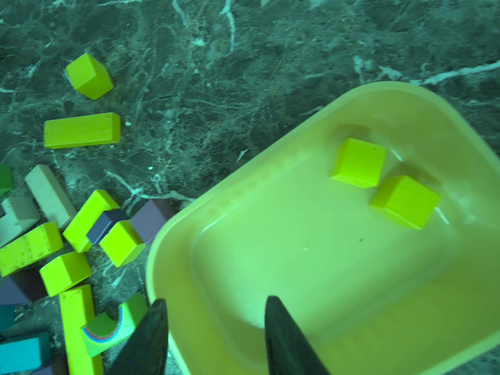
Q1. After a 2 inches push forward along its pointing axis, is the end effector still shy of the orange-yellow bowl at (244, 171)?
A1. yes

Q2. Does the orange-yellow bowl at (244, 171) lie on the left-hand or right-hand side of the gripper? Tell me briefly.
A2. Confirmed: right.

